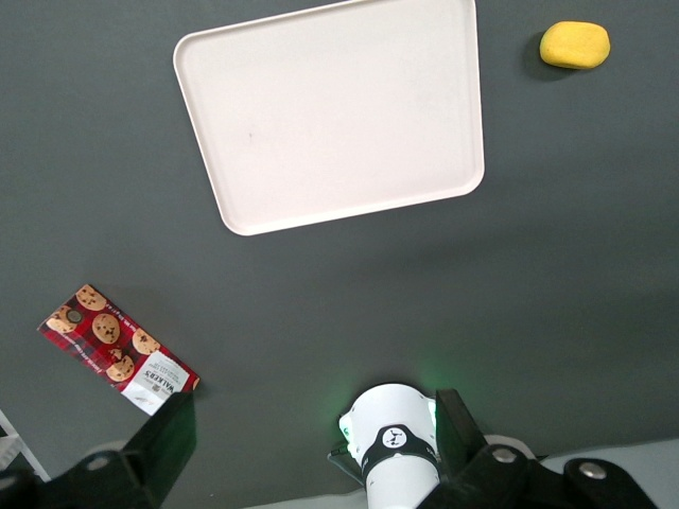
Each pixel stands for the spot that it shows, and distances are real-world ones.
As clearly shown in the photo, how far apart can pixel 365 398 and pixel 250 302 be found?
27.2 cm

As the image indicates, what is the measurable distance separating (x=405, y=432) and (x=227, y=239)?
1.342ft

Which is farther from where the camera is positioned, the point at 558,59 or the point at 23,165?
the point at 23,165

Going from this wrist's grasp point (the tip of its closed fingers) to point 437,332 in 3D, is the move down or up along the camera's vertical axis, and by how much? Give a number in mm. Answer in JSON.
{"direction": "down", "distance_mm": 66}

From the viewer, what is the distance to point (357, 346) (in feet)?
2.230

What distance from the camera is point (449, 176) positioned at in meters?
0.577

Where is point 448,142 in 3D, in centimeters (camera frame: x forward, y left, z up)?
(56.0, -14.4, 16.0)

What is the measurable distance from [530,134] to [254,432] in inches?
26.06

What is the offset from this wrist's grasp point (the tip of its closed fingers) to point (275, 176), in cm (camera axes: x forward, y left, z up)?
(41.2, 8.2, 16.9)

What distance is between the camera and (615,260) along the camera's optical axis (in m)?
0.620

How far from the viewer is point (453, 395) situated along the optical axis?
5.42 inches

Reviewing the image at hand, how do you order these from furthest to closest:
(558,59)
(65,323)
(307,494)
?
1. (307,494)
2. (65,323)
3. (558,59)

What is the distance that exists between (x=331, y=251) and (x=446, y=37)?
0.322 meters

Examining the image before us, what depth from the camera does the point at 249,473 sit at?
0.779m

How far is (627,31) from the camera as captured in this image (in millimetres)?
501

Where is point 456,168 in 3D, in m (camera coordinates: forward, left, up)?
(0.572, -0.159, 0.128)

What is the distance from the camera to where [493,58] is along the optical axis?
0.511 meters

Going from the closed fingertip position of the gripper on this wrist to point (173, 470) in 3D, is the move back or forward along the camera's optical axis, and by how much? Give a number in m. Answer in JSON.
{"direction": "back", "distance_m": 0.033}

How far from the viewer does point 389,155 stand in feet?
1.863

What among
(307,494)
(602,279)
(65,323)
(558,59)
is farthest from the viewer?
(307,494)

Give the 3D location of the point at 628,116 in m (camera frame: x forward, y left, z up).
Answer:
(0.538, -0.377, 0.190)

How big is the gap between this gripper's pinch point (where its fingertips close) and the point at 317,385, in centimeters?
56.8

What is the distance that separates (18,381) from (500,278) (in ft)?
2.665

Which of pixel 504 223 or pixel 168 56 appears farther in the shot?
pixel 504 223

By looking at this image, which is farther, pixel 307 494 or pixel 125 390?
pixel 307 494

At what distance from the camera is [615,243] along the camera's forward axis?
1.999 feet

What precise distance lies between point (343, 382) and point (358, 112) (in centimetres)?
43.6
